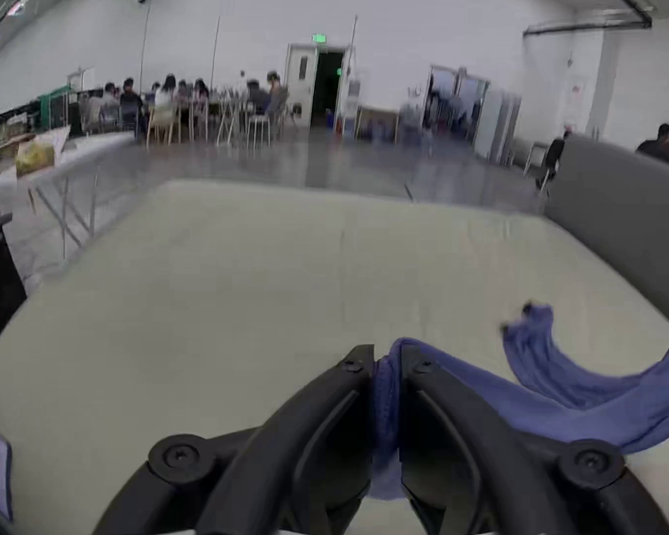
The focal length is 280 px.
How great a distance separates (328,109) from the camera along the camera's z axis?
21.409ft

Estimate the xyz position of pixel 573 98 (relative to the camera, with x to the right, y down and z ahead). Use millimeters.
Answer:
(6570, -4651, 4748)

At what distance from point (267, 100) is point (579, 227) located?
16.606 feet

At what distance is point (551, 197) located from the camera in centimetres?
115.3

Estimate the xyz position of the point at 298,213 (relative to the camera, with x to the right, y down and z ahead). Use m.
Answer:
(-0.131, -0.189, 0.974)

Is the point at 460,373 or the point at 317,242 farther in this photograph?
the point at 317,242

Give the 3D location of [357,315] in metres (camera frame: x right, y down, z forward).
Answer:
(0.045, 0.100, 0.578)

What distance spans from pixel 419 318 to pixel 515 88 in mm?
8324

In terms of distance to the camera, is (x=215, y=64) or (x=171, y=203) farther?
(x=215, y=64)

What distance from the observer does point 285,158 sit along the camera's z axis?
12.368 feet

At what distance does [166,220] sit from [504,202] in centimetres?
375.3

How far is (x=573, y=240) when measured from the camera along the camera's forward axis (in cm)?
97.0

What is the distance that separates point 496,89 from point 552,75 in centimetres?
248.0

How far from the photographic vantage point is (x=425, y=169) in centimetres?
418.9

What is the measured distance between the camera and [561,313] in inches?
22.51

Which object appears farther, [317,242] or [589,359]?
[317,242]

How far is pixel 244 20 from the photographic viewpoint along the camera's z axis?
4852 mm

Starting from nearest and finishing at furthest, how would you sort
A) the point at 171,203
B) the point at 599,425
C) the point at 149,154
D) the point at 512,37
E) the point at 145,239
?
the point at 599,425 → the point at 145,239 → the point at 171,203 → the point at 149,154 → the point at 512,37

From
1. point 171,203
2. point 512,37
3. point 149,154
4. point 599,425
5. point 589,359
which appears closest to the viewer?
point 599,425

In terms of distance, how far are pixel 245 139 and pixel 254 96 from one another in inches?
32.17

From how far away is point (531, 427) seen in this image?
0.313m

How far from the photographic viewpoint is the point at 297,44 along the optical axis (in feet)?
17.239

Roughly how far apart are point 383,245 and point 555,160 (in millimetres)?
4950
